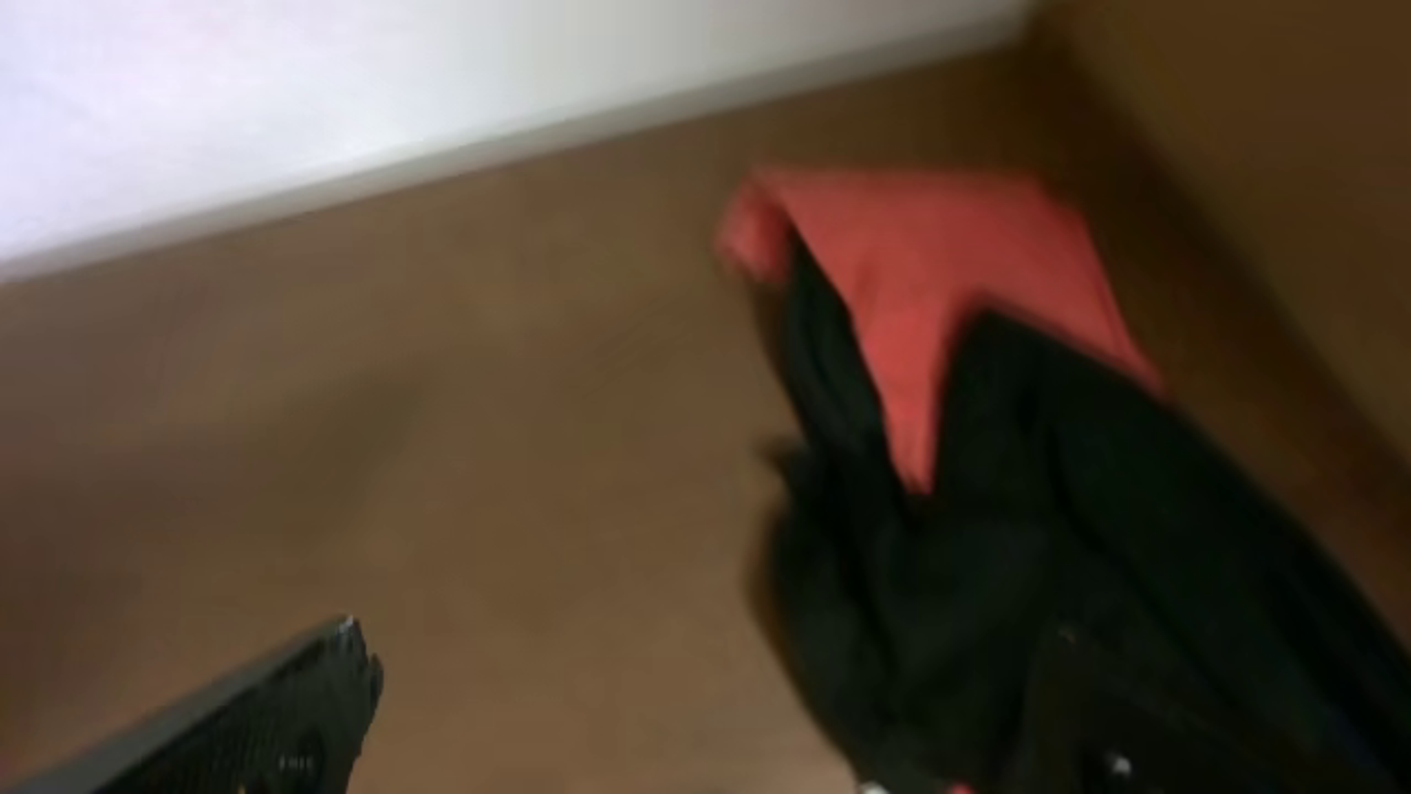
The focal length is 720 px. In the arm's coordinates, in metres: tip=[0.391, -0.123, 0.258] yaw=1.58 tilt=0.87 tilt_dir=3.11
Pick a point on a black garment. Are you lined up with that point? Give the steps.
Black garment: pixel (1094, 528)
Spot straight below the gripper: (674, 710)
Gap right in the image ≈ 0.202 m
Gap up in the image ≈ 0.082 m
Image right, in the arm's axes = (cos(yaw), sin(yaw)) = (cos(1.58), sin(1.58)) = (-0.009, 1.000)
Image up, in the arm's axes = (-sin(yaw), cos(yaw)) = (-1.000, -0.009)
Move = gap right × image right + gap up × image up = 0.202 × (-0.009, 1.000) + 0.082 × (-1.000, -0.009) = (-0.084, 0.201) m
Goal = tip + move = (0.391, -0.123) + (-0.084, 0.201) = (0.307, 0.078) m
Distance to move = √((-0.084)² + 0.201²) = 0.218 m
Lined up (within 0.02 m)? 0.218 ≥ 0.02, so no
